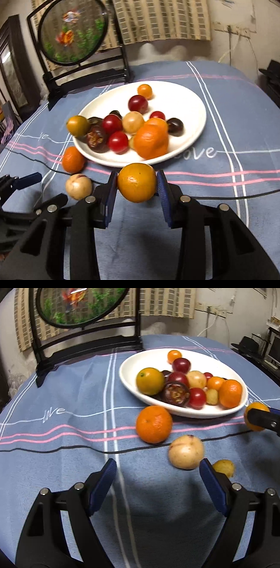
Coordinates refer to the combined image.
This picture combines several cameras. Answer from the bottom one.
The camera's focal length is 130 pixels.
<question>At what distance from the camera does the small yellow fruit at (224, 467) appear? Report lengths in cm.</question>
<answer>12.4</answer>
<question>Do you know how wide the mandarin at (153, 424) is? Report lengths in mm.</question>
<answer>43</answer>
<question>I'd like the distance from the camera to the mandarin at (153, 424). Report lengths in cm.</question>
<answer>14.5</answer>
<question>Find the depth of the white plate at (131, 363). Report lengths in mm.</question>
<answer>258</answer>
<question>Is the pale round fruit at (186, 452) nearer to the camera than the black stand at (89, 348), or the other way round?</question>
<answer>pale round fruit</answer>
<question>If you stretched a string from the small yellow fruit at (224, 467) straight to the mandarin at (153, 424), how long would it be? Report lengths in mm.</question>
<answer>92</answer>
